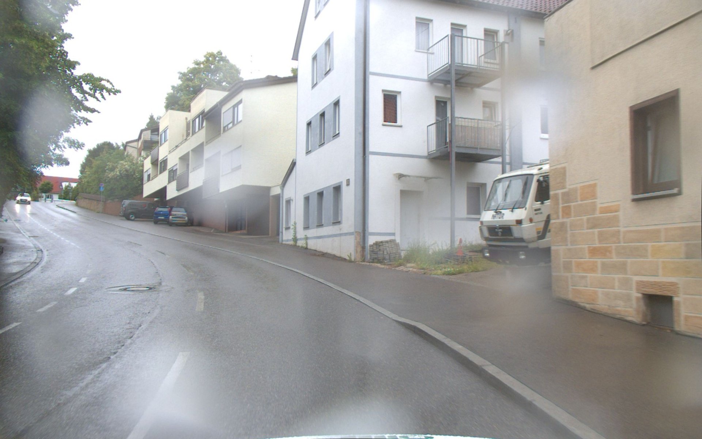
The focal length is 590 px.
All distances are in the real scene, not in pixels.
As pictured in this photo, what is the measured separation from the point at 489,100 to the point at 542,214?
9.87 meters

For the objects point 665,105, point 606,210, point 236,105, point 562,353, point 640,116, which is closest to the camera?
point 562,353

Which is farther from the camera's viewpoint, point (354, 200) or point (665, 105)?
point (354, 200)

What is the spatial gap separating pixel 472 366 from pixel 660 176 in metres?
4.02

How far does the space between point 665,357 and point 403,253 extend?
13632 mm

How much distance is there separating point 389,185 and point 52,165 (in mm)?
12387

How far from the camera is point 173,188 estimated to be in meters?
51.2

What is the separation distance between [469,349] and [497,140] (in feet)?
44.6

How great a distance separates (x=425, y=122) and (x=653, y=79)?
12641mm

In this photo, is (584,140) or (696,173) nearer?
(696,173)

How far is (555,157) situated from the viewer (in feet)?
32.5

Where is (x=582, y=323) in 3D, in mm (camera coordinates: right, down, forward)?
(3299, 1492, 8606)

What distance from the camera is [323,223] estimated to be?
2311cm

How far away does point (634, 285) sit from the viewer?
803cm

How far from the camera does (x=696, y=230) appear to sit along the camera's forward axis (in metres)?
7.06

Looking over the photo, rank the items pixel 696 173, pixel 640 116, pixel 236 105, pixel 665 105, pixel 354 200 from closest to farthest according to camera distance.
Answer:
pixel 696 173, pixel 665 105, pixel 640 116, pixel 354 200, pixel 236 105

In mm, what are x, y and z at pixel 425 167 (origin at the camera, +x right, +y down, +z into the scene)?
(2331, -1584, 20124)

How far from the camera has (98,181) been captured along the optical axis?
240ft

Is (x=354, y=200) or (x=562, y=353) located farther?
(x=354, y=200)

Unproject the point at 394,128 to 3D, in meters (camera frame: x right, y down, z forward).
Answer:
(1.28, -2.81, 19.88)

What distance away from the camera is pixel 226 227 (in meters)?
42.7

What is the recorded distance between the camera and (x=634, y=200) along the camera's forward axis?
8.07 metres

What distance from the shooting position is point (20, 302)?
10.9 metres
